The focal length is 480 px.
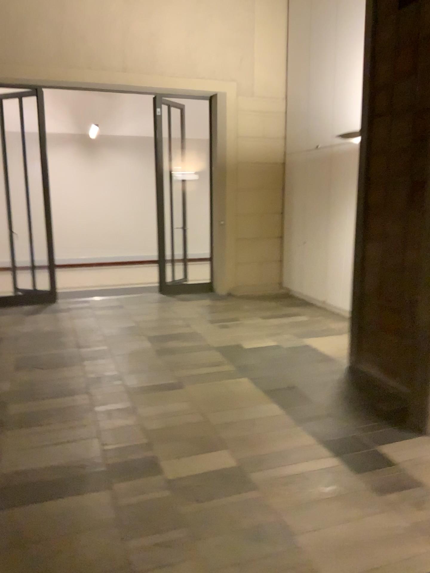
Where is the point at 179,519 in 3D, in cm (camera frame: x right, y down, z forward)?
(-17, 118, 236)

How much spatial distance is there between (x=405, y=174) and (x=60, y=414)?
3148 millimetres

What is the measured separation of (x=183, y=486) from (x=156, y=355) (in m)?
2.16

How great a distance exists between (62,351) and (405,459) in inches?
132

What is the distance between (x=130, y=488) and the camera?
2.62m

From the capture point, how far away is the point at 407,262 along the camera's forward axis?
3664 mm

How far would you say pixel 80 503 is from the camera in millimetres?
2480

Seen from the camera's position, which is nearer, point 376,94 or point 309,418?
point 309,418

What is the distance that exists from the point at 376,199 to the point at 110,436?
2.81 meters

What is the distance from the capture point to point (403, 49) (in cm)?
365

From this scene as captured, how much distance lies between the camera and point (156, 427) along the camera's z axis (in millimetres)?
3299

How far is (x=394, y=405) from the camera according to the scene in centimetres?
362

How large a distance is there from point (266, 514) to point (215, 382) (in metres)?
1.73

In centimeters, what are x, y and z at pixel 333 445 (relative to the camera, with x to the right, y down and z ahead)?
(76, 105, 306)

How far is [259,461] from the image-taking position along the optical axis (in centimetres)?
288

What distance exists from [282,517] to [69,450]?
1.41 meters

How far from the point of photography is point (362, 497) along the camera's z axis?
254 centimetres

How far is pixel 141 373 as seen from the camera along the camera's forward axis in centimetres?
428

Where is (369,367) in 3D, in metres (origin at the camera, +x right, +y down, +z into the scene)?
(1.37, 0.77, 4.25)
